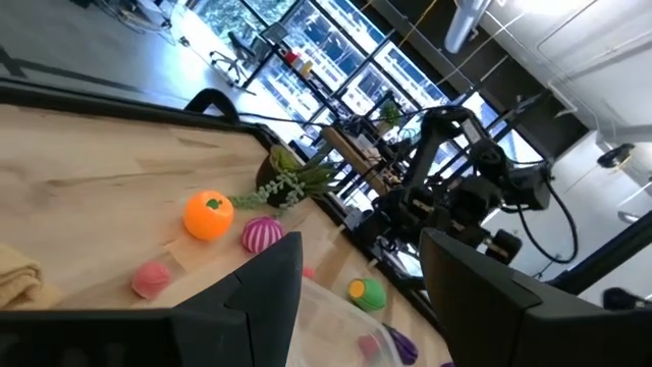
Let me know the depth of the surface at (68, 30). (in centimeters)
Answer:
Roughly 253.2 cm.
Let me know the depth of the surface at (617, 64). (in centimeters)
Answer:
Roughly 311.5 cm.
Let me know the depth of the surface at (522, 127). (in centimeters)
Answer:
Roughly 415.5 cm.
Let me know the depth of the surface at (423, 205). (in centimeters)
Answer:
Roughly 57.3 cm.
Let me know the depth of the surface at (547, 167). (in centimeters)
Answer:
Roughly 53.0 cm.
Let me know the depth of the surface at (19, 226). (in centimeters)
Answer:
Roughly 23.5 cm.
